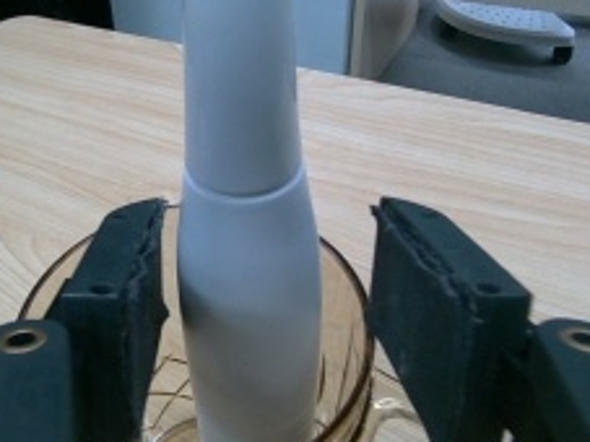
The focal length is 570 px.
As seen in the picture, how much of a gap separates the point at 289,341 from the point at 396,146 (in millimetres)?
273

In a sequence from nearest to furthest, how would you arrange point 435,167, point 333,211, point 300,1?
point 333,211, point 435,167, point 300,1

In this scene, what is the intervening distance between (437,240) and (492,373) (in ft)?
0.07

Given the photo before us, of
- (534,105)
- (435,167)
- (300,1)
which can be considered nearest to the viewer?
(435,167)

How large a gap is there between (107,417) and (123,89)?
0.36m

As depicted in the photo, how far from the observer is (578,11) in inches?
46.49

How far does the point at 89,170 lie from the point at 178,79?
12.2 cm

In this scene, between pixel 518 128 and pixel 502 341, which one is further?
pixel 518 128

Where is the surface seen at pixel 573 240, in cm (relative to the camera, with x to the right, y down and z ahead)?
(13.2, 0.9, 29.1)

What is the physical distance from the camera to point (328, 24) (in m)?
1.37

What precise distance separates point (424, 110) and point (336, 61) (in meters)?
1.09

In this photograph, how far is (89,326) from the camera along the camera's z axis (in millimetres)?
71

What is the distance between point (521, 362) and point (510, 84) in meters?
1.63

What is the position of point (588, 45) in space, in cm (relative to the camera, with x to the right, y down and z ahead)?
(84.1, -51.0, 173.6)

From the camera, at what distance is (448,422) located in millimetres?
81

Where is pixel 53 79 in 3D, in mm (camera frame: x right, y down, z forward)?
(-187, -110, 415)

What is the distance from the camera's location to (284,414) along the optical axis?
0.11m

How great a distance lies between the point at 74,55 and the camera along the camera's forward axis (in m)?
0.45

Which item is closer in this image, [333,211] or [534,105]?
[333,211]

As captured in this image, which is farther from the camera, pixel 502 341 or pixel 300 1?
pixel 300 1

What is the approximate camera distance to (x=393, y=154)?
343 millimetres

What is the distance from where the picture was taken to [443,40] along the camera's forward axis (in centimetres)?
177.2

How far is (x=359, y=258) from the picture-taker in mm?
278
